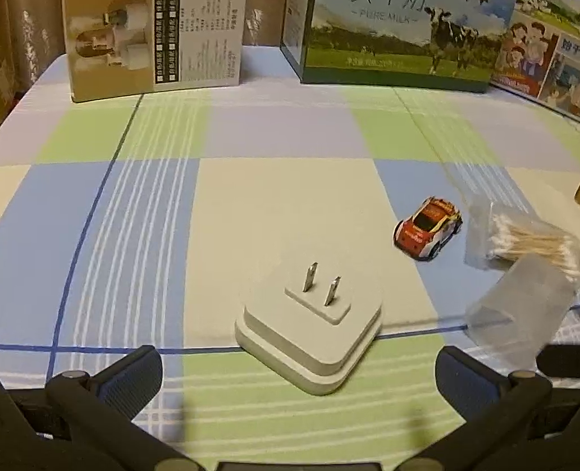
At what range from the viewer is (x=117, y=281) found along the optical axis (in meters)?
0.23

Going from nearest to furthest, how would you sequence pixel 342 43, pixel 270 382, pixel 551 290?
pixel 270 382 < pixel 551 290 < pixel 342 43

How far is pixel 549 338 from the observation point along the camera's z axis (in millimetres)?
207

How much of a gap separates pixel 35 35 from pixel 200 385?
1400 millimetres

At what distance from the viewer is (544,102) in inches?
20.93

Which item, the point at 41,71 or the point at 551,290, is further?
the point at 41,71

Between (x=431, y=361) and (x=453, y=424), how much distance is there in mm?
39

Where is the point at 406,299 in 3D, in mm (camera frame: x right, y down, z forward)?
(70, 38, 244)

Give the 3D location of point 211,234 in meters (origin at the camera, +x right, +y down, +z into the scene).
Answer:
(-0.050, -0.001, 0.267)

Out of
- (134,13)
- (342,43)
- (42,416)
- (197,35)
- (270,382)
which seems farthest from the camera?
(342,43)

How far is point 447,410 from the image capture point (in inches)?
7.56

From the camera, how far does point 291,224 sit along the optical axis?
11.12 inches

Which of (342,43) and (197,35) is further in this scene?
(342,43)

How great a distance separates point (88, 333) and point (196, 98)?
0.906 ft

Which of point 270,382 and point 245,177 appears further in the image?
point 245,177

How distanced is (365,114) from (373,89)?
7.2cm

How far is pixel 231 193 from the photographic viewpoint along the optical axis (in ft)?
0.98

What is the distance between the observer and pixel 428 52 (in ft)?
1.50

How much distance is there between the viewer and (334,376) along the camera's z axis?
18.8cm

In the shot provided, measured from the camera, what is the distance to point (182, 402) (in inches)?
7.22

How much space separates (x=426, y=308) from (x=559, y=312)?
0.286 feet

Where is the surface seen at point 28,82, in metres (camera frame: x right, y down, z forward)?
(-0.890, -0.528, 1.163)

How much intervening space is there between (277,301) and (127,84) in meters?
0.31
